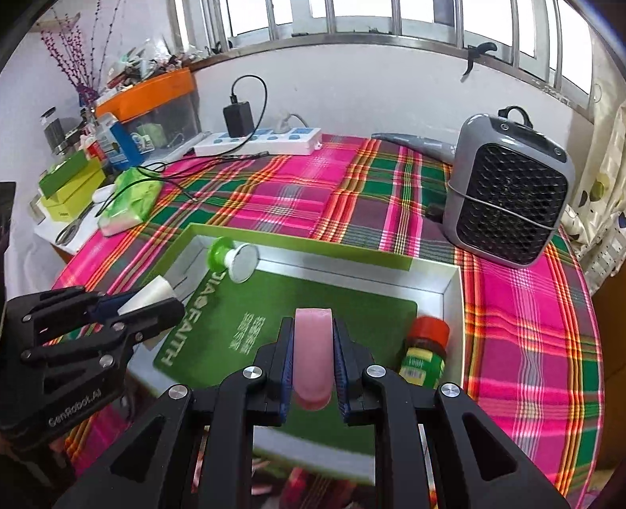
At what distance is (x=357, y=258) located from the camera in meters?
0.179

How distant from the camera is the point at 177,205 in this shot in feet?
1.012

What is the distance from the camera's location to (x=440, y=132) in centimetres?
44.7

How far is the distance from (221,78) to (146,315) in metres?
0.633

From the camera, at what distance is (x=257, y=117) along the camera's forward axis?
545 mm

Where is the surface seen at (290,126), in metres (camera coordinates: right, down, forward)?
(-0.042, -0.248, 0.425)

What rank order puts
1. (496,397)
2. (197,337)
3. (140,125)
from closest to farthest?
1. (496,397)
2. (197,337)
3. (140,125)

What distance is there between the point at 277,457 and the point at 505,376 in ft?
0.552

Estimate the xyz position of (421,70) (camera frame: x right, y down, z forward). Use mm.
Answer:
(226, -385, 362)

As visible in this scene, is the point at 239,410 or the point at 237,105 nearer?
the point at 239,410

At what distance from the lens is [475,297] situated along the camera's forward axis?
172mm

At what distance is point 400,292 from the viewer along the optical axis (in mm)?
181

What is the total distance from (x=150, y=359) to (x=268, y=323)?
107 mm

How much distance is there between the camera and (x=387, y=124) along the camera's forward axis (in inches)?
18.82

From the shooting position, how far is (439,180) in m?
0.299

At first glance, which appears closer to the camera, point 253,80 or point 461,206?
point 461,206

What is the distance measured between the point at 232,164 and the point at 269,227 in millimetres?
199

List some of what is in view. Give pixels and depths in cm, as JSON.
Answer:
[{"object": "grey heater", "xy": [510, 196], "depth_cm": 14.3}, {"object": "green card", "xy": [304, 291], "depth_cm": 19.1}, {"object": "red-capped jar", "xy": [425, 351], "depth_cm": 11.9}, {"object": "open green box", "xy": [296, 241], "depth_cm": 18.7}]
